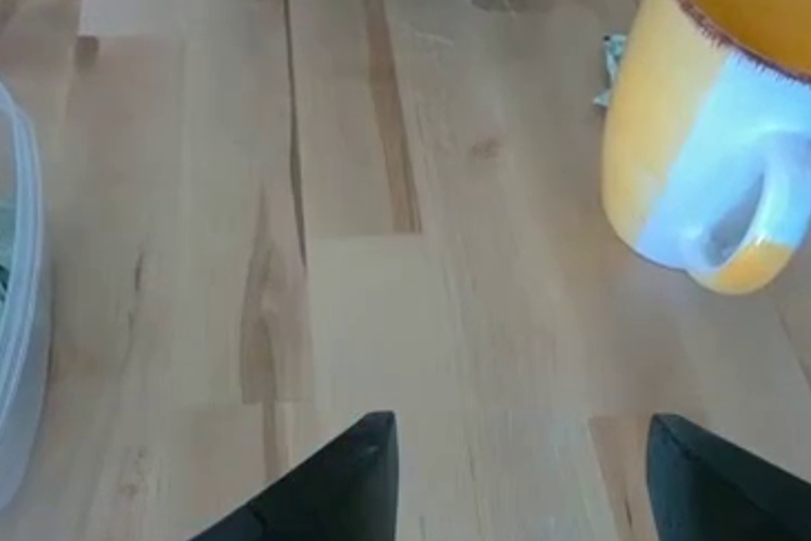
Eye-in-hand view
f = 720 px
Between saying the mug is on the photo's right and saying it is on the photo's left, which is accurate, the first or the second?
The first.

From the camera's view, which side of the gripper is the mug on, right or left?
Right.

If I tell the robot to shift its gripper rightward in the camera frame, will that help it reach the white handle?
Yes.

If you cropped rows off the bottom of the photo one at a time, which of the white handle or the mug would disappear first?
The white handle.

